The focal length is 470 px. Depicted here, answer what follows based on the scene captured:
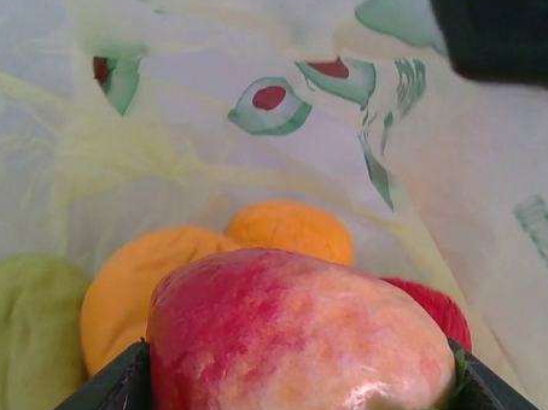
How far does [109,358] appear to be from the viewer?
0.143 m

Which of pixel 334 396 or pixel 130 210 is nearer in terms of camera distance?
pixel 334 396

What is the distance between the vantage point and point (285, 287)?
3.25 inches

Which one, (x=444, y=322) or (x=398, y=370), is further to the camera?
(x=444, y=322)

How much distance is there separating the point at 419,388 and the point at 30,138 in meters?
0.261

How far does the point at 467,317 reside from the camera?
271mm

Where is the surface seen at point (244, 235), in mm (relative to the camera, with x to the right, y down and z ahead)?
(-12, 13, 197)

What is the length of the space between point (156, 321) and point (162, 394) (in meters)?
0.014

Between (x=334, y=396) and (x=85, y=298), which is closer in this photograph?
(x=334, y=396)

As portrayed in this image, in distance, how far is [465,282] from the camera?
0.285 m

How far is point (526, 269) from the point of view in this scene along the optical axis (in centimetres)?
30.3

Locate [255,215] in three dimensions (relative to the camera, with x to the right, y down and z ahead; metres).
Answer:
(-0.008, 0.004, 0.202)

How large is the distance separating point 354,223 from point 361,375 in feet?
0.727

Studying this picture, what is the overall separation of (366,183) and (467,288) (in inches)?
3.56

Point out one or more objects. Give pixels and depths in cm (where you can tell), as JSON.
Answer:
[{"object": "bag", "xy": [203, 57]}, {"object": "apple", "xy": [298, 375], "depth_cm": 7.2}, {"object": "red fruit", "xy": [431, 303]}]

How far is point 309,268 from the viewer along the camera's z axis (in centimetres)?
8.8

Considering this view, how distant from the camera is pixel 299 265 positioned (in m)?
0.089

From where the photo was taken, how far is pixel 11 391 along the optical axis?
0.147 metres
